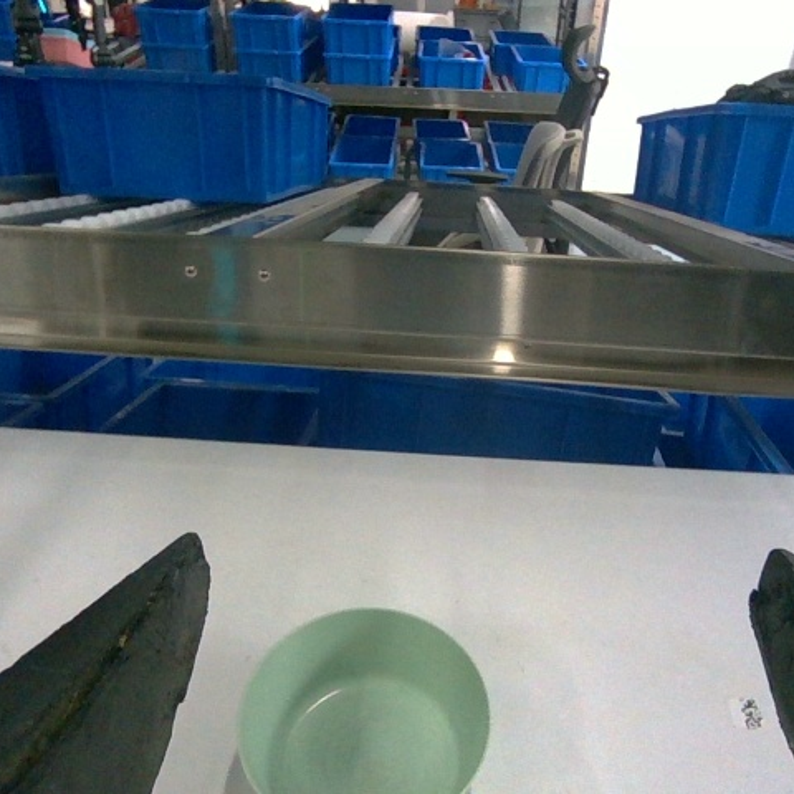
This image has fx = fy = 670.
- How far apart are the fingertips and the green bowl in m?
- Estimated at 0.304 m.
